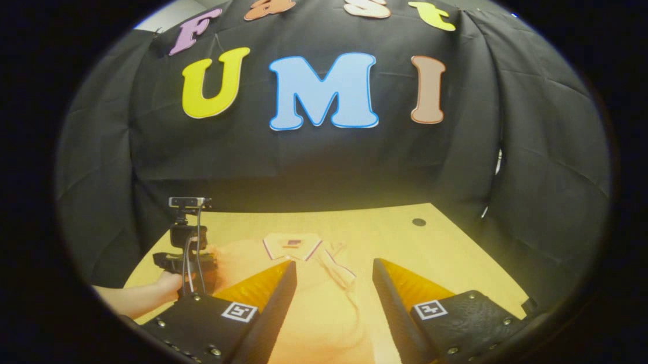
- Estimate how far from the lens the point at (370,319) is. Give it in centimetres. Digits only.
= 26.4
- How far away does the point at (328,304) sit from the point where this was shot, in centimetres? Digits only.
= 30.9
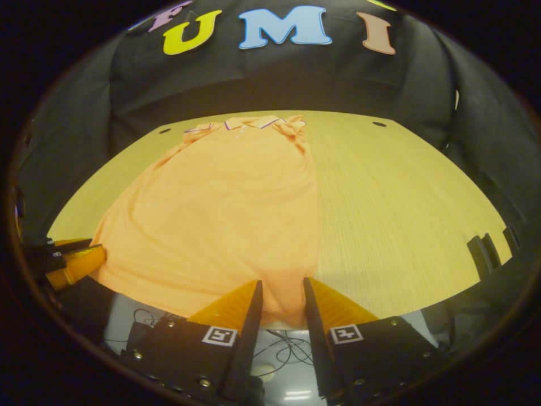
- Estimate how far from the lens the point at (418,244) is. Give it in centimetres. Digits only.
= 15.0
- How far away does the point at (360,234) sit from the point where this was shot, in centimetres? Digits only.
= 17.3
